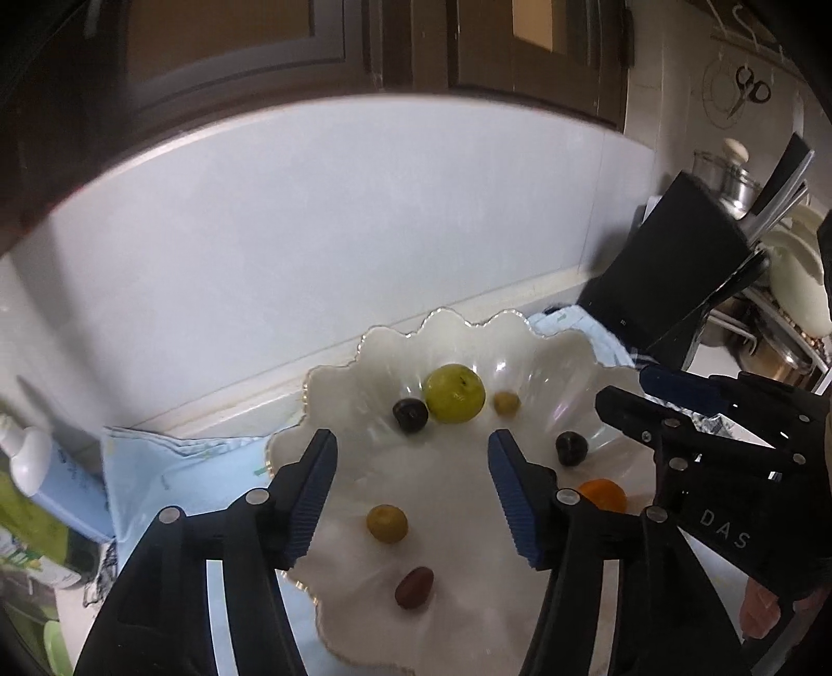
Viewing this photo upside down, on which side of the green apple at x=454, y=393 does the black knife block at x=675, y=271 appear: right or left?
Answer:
left
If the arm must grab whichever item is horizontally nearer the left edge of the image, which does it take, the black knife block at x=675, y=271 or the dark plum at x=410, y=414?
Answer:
the dark plum
